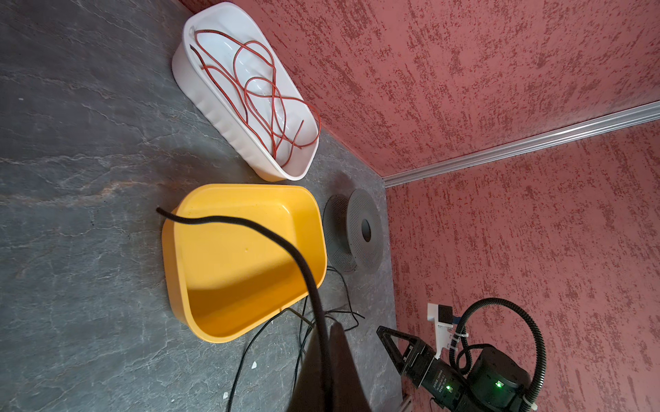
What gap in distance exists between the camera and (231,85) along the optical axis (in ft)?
1.261

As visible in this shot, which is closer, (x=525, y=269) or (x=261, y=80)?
(x=261, y=80)

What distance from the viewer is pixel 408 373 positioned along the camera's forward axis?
0.405 metres

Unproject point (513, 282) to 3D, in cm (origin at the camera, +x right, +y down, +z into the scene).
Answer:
(56.1, 21.9, 69.7)

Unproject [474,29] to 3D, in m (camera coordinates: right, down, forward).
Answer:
(0.253, -0.281, 0.397)

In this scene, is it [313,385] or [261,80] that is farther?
[261,80]

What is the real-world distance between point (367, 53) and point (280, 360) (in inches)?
21.01

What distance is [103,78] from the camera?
0.830 feet

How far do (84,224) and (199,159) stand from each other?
0.141 metres

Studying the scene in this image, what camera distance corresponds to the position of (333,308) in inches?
20.57

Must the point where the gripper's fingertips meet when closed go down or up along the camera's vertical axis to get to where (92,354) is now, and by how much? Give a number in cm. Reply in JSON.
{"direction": "down", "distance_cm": 7.7}

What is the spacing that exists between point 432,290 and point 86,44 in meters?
0.956

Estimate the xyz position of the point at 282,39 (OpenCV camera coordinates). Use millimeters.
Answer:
(-81, -278, 417)

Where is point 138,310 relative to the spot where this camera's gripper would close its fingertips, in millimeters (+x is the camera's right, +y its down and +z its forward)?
(-198, 54, 149)

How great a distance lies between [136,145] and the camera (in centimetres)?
26.6

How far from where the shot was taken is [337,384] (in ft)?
0.215

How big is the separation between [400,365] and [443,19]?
55.7 cm

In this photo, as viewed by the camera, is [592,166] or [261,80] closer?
[261,80]

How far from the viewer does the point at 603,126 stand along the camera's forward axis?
648 mm

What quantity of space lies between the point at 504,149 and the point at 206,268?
35.80 inches

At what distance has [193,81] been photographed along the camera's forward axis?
29.4 centimetres

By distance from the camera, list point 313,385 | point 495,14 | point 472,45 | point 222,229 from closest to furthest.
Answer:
1. point 313,385
2. point 222,229
3. point 495,14
4. point 472,45

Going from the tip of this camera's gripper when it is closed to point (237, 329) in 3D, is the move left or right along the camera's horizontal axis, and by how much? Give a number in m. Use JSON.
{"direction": "left", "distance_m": 0.102}

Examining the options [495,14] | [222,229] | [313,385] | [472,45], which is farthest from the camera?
[472,45]

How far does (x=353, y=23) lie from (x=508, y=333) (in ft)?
2.803

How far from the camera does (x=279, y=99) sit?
0.440 metres

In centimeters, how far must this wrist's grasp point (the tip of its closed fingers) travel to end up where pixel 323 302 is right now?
42.8
